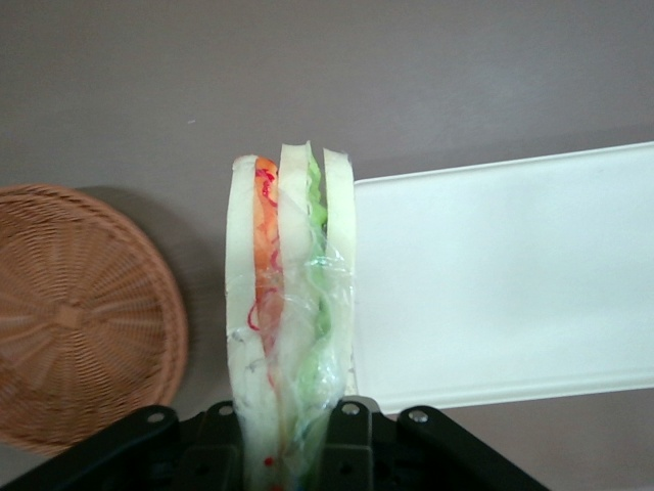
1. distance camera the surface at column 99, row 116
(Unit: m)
That's 0.419 meters.
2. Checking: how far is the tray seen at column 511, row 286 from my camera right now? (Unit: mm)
Around 431 millimeters.
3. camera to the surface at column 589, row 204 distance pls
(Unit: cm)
41.3 centimeters or so.
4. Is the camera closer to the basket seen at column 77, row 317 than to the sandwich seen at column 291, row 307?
no
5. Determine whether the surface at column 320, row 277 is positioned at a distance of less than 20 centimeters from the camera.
yes
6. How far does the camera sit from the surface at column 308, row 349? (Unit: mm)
I'd say 121 millimeters.
